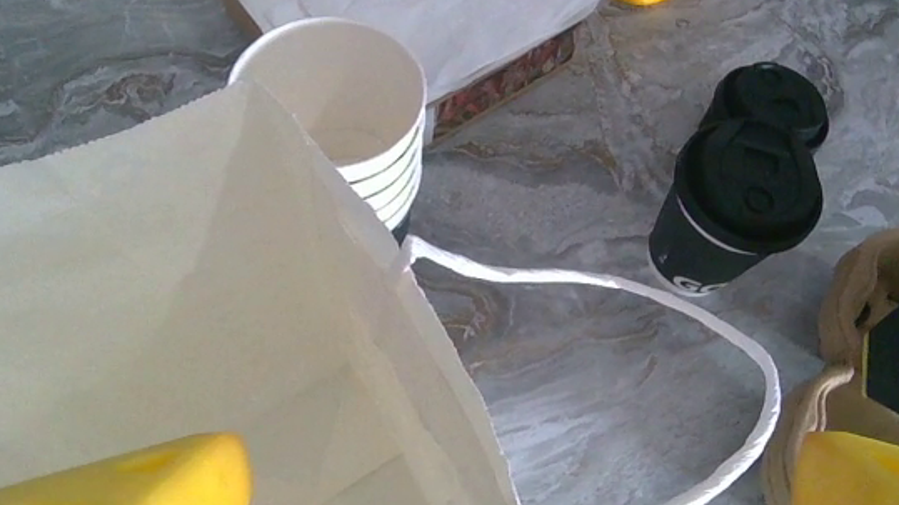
If the hand keeps moving straight where it points, how far until the fingertips are level with the black lid at (746, 179)? Round it.
28 cm
Say whether the pale paper bag at (182, 275) is left of the gripper.
Yes
how far do the fingers have to go forward to get to the pale paper bag at (182, 275)
Round it.
13 cm
Q: lateral offset of the black lid at (746, 179) from the end effector's fingertips. Round it.
13 cm to the right
